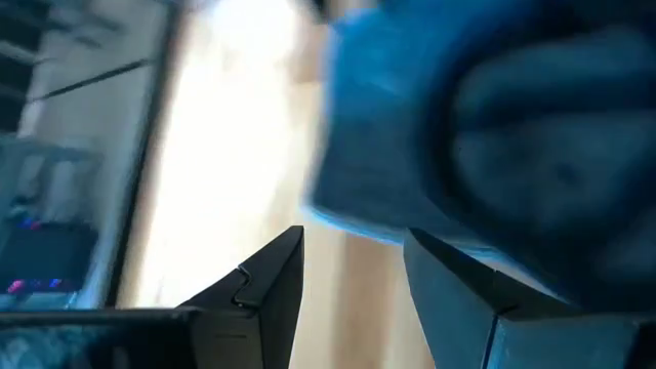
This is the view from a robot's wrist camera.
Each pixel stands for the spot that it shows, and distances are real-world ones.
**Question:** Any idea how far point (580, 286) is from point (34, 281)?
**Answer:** 3.099 m

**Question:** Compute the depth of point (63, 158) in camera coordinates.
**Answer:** 2.619 m

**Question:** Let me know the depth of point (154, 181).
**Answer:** 0.442 m

